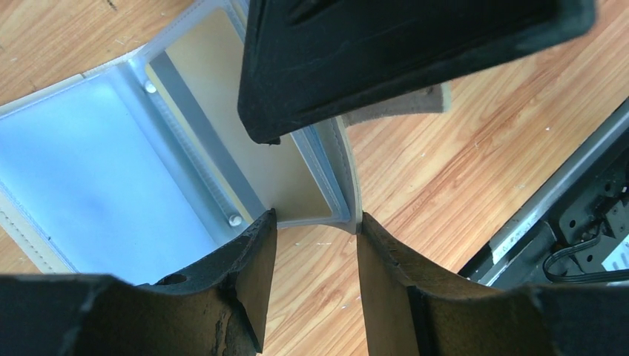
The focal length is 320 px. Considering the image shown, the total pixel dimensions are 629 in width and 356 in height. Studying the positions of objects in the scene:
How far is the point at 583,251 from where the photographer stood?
0.24 meters

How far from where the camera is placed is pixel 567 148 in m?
0.23

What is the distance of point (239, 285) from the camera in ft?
0.24

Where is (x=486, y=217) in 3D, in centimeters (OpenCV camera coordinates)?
(11.4, 2.5, 21.9)

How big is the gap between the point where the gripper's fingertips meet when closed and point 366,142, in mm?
57

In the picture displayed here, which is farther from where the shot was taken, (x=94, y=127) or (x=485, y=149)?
(x=485, y=149)

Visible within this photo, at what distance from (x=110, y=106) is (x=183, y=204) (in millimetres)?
53

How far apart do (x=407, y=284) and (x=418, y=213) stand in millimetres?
136

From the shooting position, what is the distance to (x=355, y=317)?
0.20m

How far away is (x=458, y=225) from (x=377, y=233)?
0.12 m

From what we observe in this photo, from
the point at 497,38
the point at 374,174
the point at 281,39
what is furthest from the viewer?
the point at 374,174

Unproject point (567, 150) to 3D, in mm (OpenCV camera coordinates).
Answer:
(179, -23, 230)

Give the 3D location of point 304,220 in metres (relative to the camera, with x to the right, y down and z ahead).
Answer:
(-0.007, 0.018, 0.147)

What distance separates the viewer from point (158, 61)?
137 millimetres

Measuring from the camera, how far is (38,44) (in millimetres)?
128

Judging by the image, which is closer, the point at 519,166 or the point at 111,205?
the point at 111,205

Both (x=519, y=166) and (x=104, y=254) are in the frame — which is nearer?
(x=104, y=254)

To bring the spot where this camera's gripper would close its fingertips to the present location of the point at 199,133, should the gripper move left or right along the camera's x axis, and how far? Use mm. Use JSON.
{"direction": "left", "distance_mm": 54}

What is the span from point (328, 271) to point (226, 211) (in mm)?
71

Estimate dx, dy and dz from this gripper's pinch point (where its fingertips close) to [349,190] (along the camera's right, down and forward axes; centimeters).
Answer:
(1.3, -1.4, -2.4)

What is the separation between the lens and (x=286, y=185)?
0.14 metres

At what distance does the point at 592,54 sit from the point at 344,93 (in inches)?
9.69

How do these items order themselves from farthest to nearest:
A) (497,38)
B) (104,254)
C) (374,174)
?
1. (374,174)
2. (104,254)
3. (497,38)

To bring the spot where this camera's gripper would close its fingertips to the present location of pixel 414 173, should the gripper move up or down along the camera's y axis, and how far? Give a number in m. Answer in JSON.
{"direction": "up", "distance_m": 0.022}

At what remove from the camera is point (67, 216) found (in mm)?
138

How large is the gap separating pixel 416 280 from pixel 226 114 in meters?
0.10

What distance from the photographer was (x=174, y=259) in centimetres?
15.6
